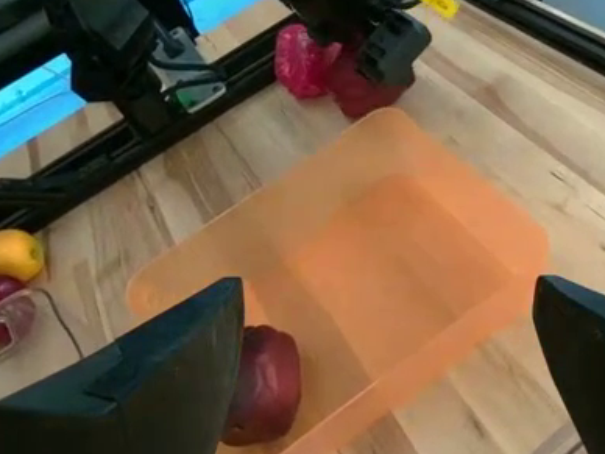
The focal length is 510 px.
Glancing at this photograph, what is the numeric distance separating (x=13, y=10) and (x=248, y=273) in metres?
0.617

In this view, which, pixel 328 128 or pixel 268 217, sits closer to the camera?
pixel 268 217

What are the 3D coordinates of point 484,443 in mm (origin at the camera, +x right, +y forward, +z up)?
(112, 305, -133)

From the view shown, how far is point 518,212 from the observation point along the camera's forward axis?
0.995 ft

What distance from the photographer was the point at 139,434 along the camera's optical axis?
6.6 centimetres

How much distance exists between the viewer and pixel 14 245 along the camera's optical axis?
1.676ft

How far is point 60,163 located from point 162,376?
616mm

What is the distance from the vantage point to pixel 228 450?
362 mm

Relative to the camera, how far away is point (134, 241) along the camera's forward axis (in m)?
0.523

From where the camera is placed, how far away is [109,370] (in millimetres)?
69

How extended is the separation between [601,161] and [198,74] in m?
0.444

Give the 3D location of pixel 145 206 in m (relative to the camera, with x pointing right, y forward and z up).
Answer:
(-0.162, 0.547, 0.022)

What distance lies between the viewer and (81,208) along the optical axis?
58.5 centimetres

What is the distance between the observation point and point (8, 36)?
77.7 cm

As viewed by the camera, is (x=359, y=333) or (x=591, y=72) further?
(x=591, y=72)

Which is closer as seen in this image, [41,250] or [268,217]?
[268,217]

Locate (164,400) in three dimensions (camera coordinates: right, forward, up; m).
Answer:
(-0.019, 0.072, -0.024)

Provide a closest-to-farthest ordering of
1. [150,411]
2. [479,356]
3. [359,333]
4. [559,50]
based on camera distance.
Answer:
[150,411] → [479,356] → [359,333] → [559,50]

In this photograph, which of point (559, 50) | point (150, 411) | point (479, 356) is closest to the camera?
point (150, 411)

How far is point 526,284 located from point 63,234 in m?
0.474

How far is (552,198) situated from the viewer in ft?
1.240

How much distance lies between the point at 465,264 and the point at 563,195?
96 mm

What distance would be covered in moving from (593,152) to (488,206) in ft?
0.417
